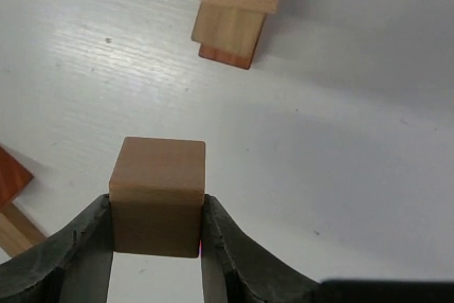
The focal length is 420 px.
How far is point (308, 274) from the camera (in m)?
0.29
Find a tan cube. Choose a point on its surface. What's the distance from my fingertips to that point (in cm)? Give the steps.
Where the fingertips would meet: at (157, 205), depth ~ 14.9 cm
Tan cube: at (158, 185), depth ~ 12.7 cm
Forward = object depth - fingertip depth = 12.7 - 14.9 = -2.2 cm
Right of the fingertips ~ 0.1 cm
Down from the fingertips ~ -0.9 cm
Straight-line distance = sqrt(forward**2 + right**2 + down**2) = sqrt((-2.2)**2 + 0.1**2 + (-0.9)**2) = 2.4 cm
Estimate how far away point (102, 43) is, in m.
0.26
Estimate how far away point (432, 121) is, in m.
0.23
